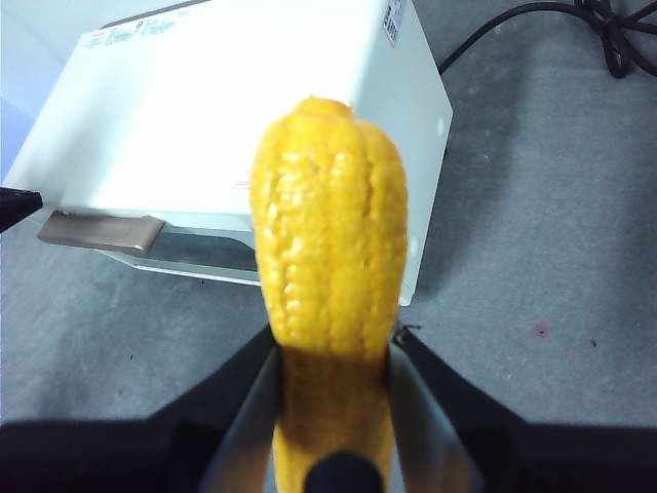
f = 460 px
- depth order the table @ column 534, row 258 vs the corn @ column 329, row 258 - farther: the table
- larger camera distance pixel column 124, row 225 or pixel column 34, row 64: pixel column 34, row 64
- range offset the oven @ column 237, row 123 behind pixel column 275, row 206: 22.5 cm
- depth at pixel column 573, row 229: 39.5 cm
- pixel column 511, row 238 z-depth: 41.5 cm
